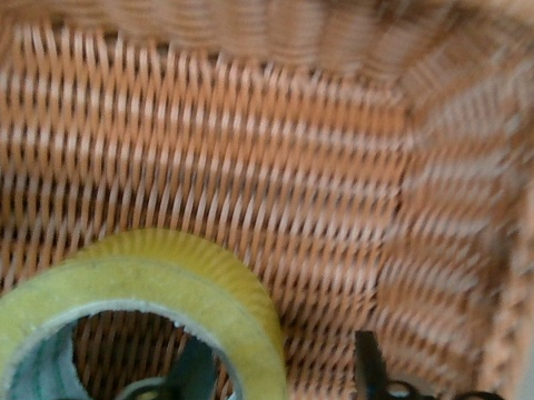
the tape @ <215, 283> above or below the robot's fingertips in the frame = above
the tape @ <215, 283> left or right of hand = left
